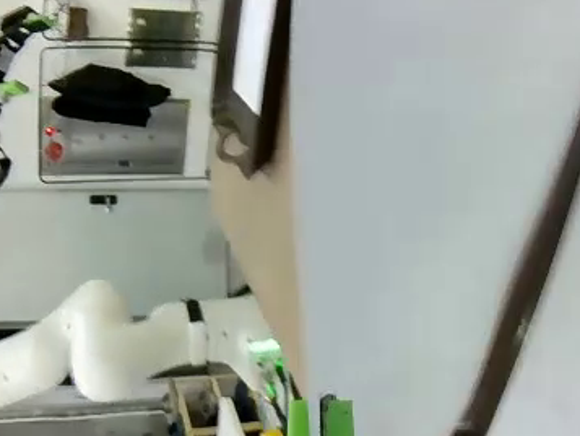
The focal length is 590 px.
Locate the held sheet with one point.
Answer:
(445, 127)

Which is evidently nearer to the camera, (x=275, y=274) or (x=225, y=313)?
(x=275, y=274)

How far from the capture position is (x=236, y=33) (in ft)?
2.806

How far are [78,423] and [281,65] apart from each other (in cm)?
439.1

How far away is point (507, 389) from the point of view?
0.929ft

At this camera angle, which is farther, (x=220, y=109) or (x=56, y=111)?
(x=56, y=111)

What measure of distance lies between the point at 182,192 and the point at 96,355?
4279 mm

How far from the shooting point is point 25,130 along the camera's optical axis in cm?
449.1

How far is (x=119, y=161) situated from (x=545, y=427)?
490.2 centimetres

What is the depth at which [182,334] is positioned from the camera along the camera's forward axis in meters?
0.972

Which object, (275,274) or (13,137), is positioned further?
(13,137)

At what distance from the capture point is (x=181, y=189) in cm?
508.4

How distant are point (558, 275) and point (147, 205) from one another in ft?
16.348

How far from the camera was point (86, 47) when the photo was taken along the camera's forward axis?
4284 mm

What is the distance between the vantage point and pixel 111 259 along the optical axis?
508.0cm

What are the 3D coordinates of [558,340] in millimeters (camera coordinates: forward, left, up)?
(249, -124, -56)

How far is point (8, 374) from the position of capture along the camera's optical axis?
3.000 ft

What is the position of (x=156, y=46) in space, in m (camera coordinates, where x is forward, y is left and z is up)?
(4.447, 1.057, 1.362)
